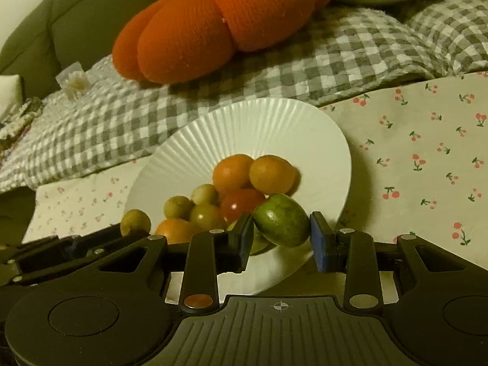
- What's the depth of the green fruit at (281, 220) in this frame? If it isn't there, say "NOT_FOUND".
- 5.1 inches
- What's the depth of the white ribbed plate at (281, 128) in this frame? If it isn't there, say "NOT_FOUND".
- 10.5 inches
- Find the cherry-print cloth and give the pixel. If it isn't there, say "NOT_FOUND".
- (470, 155)
